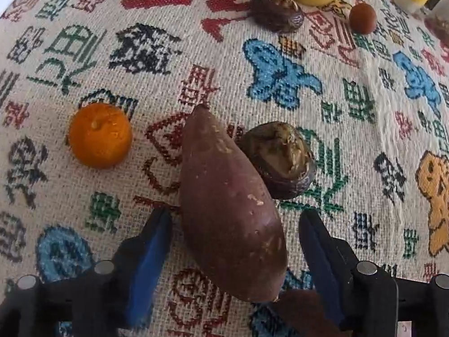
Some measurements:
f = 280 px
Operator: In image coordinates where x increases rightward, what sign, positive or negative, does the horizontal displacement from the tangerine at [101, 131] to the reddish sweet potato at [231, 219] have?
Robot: positive
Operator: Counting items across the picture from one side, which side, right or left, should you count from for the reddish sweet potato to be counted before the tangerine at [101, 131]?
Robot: right
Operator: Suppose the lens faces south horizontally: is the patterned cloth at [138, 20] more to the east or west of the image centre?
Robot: east
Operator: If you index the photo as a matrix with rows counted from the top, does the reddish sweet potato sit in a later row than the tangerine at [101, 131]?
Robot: yes
